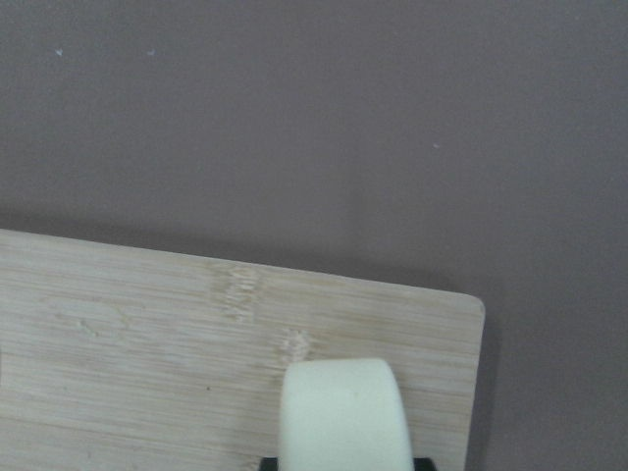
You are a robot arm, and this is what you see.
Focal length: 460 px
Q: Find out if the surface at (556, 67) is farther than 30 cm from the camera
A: Nope
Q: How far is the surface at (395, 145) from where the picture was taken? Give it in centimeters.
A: ~17.6 cm
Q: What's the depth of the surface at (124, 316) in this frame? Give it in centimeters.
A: ~15.9 cm
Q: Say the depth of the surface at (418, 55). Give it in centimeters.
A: ~17.6 cm
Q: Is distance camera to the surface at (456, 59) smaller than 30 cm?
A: Yep
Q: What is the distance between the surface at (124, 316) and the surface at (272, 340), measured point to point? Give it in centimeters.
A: ~5.2 cm
